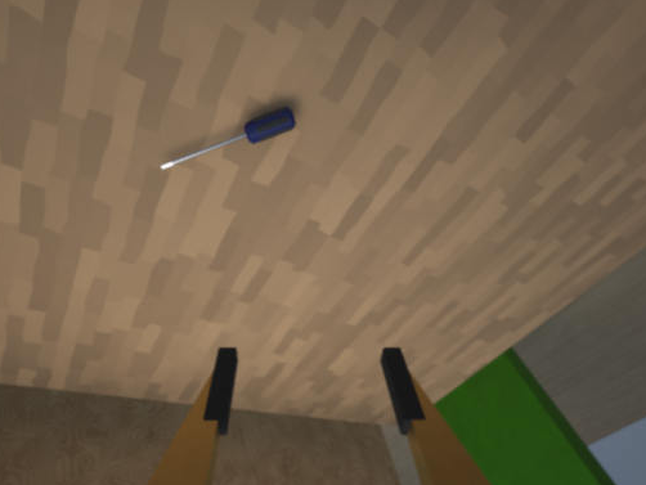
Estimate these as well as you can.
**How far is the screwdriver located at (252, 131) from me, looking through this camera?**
298 mm

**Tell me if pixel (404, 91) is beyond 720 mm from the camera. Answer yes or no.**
No

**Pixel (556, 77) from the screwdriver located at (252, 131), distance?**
284 mm

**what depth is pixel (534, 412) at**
1247 mm

